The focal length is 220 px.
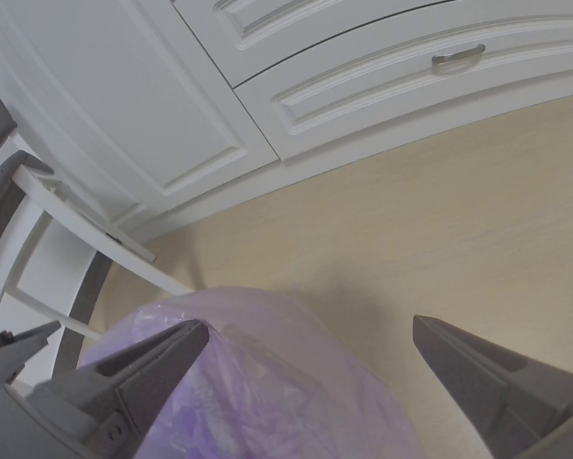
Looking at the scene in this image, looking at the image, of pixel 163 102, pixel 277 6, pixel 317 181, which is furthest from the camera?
pixel 317 181

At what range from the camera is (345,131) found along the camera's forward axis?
404mm

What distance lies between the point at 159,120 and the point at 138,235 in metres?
0.55

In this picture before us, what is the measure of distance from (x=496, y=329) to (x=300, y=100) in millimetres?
459

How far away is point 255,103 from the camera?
0.38m

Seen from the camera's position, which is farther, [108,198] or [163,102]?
[108,198]

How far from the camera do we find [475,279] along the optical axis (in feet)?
0.77

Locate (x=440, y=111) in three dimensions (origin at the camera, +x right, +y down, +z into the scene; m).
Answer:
(0.306, -0.232, 0.348)

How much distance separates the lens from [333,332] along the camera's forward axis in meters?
0.31

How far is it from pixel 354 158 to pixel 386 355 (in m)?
0.39

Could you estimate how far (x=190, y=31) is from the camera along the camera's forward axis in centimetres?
26.9

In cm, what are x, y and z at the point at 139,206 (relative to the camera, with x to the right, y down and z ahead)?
(-46.8, -6.5, 64.1)

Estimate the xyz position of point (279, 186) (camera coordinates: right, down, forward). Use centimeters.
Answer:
(-1.9, -10.8, 55.5)

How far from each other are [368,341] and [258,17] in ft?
1.63

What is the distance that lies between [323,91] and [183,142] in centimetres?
31.7

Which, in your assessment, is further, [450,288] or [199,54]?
[199,54]

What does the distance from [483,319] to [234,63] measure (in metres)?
0.53

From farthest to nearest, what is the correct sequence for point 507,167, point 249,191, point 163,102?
point 249,191, point 163,102, point 507,167

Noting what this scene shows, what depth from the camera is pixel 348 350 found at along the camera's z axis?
281mm

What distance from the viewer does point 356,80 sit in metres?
0.32

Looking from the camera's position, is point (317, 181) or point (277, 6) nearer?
point (277, 6)

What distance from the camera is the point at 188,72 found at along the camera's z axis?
32.8 cm

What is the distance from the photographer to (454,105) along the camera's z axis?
330 millimetres
